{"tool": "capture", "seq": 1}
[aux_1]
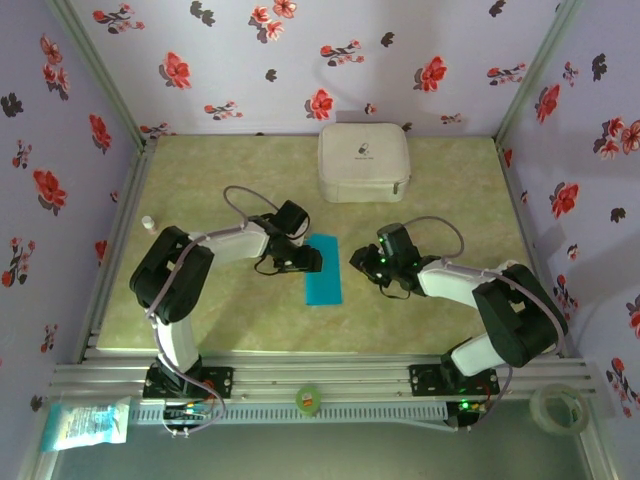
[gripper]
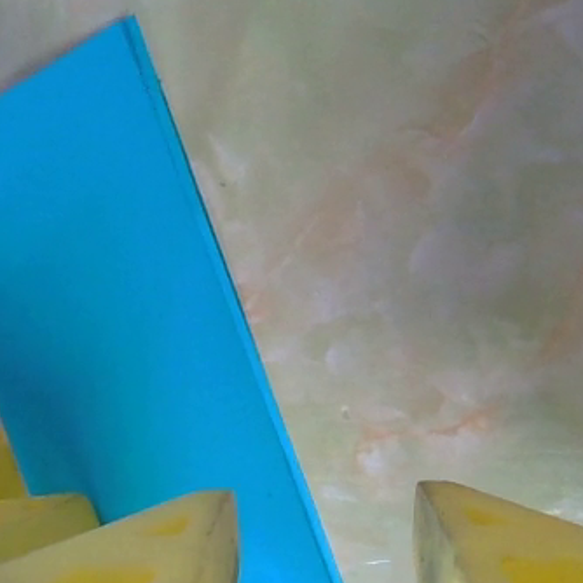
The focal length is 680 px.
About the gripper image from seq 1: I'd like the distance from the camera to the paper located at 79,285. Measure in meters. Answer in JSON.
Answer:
{"estimate_m": 0.174}
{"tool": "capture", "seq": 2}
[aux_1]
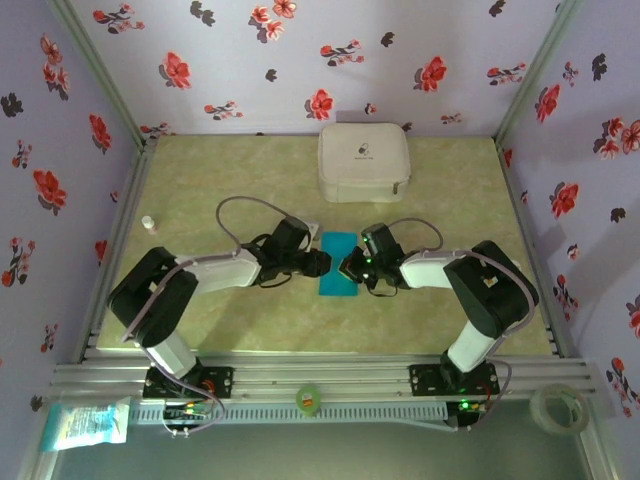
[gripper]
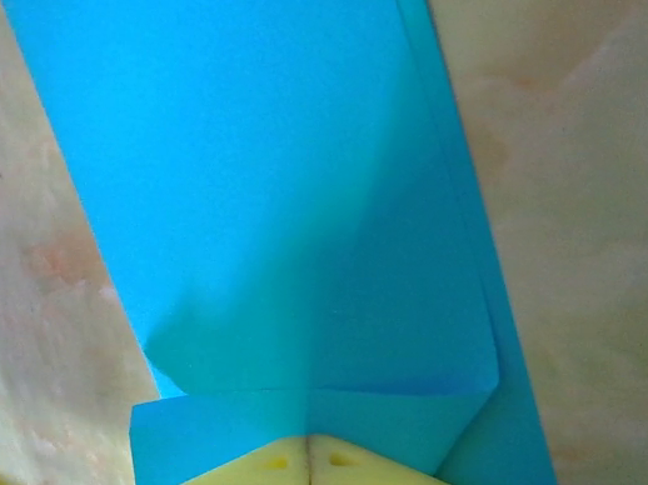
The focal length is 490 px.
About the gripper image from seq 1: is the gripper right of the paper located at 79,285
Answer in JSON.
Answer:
{"estimate": true}
